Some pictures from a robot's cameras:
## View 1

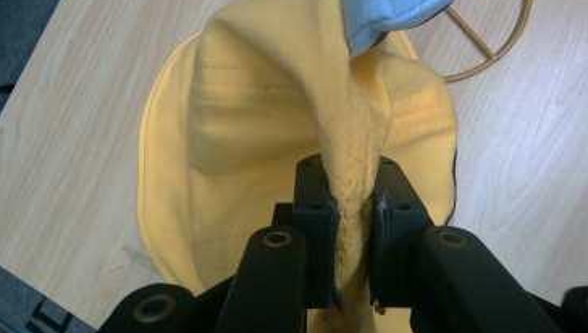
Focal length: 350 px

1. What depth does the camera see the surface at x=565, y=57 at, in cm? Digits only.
28.3
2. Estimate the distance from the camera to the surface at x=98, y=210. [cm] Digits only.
35.1
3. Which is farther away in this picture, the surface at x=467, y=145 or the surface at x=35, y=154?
surface at x=35, y=154
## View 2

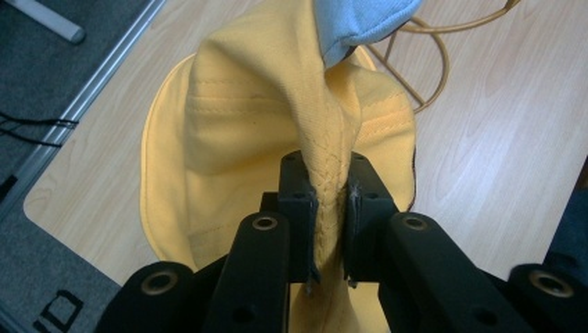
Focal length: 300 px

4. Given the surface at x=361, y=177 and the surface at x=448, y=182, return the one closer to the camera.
surface at x=361, y=177
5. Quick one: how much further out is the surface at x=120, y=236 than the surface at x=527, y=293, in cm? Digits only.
33.5
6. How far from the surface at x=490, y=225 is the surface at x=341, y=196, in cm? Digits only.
33.6
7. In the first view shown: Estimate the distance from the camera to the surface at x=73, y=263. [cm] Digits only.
35.0
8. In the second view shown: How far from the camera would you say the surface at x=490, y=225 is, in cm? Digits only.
34.5
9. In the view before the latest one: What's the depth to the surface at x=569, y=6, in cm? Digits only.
28.6
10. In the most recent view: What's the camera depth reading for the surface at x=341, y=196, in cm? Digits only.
9.1
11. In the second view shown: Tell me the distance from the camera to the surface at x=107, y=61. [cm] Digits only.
118.3
